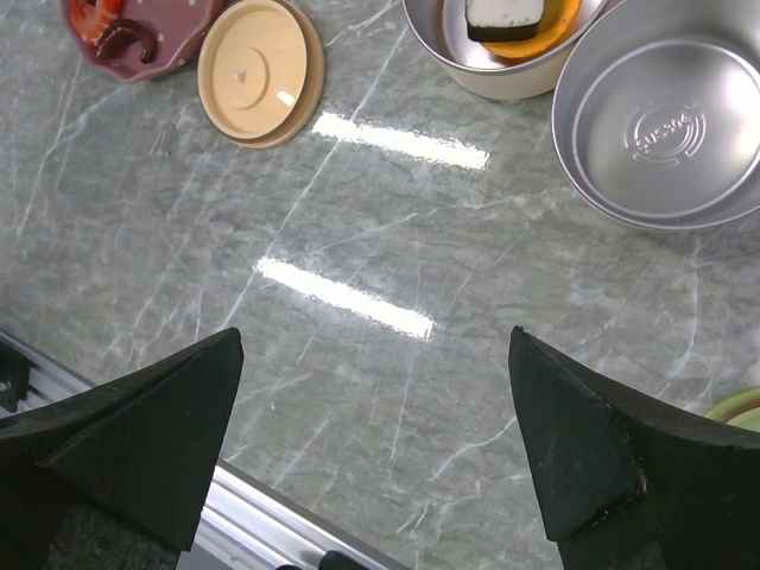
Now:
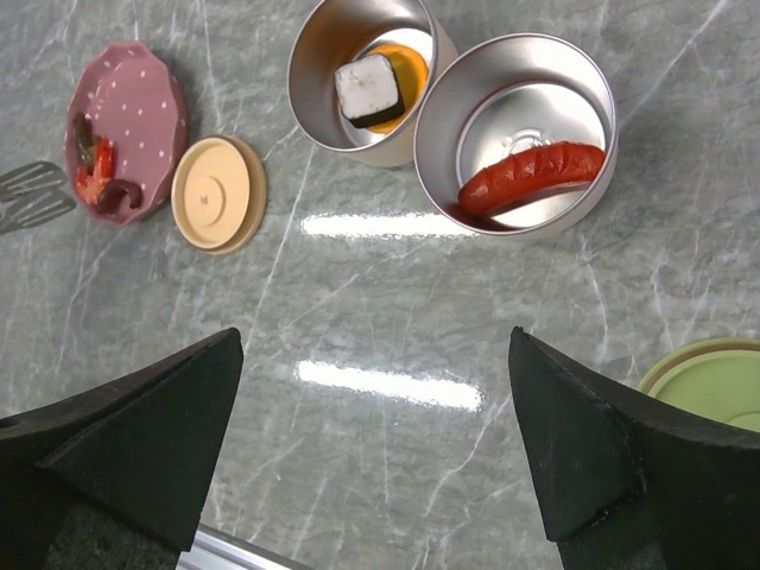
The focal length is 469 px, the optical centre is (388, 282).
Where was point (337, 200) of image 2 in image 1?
[412, 120]
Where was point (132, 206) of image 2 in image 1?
[143, 60]
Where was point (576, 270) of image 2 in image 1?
[679, 274]
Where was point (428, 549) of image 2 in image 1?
[425, 511]
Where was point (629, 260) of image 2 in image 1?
[744, 280]
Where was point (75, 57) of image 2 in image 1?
out of view
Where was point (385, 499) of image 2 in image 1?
[390, 455]
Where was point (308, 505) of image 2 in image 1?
[301, 441]
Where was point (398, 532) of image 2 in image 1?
[396, 489]
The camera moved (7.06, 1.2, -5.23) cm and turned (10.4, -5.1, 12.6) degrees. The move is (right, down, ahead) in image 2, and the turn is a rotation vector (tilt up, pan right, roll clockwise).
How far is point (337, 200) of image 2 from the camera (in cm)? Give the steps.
In image 1: (412, 120)
Lens distortion: small
With the camera's turn undone = (412, 120) rotated by (-10.4, 5.1, -12.6) degrees = (426, 204)
Parallax in x = 426 - 337 = 89 px
Pixels from centre = 426 - 388 = 38 px
Depth = (focal length * move right - pixels from centre * move ahead) / parallax = (469 * 7.06 - 38 * (-5.23)) / 89 = (3311.14 - (-198.74)) / 89 = 3509.88 / 89 = 39.4 cm
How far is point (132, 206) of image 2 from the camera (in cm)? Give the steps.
In image 1: (143, 60)
Lens distortion: small
With the camera's turn undone = (143, 60) rotated by (-10.4, 5.1, -12.6) degrees = (176, 211)
Parallax in x = 176 - 132 = 44 px
Pixels from centre = 176 - 388 = -212 px
Depth = (focal length * move right - pixels from centre * move ahead) / parallax = (469 * 7.06 - (-212) * (-5.23)) / 44 = (3311.14 - 1108.76) / 44 = 2202.38 / 44 = 50.1 cm
